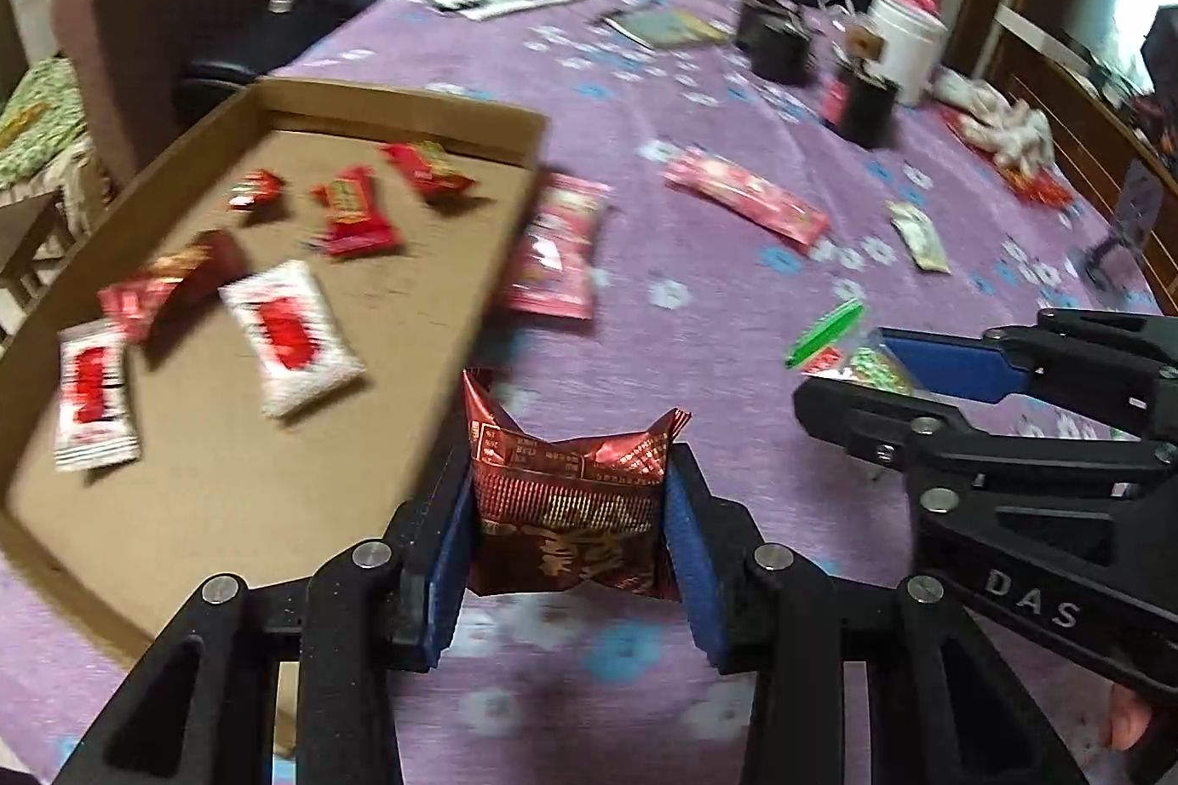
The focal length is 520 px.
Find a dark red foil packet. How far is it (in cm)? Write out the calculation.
Pixel: (570, 512)
Opposite edges: (474, 483), (663, 486)
Size in the image = sqrt((663 - 474)^2 + (486 - 483)^2) = 189 px
Physical size: about 3.9 cm
Depth = focal length * physical size / size in the image = 520 * 3.9 / 189 = 10.7 cm
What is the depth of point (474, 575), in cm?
10.1
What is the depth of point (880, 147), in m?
0.358
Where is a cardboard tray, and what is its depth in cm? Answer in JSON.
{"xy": [229, 489], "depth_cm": 15.3}
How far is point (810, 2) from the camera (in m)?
1.226
